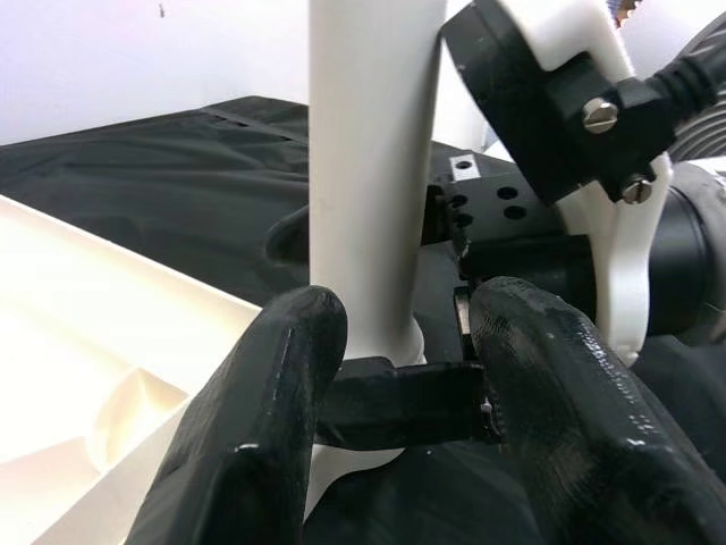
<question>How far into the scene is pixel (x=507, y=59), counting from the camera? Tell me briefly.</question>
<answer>About 90 mm.</answer>
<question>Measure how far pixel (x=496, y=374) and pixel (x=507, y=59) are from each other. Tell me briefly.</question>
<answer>roughly 61 mm</answer>
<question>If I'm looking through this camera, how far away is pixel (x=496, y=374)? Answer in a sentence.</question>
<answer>The depth is 87 mm.</answer>
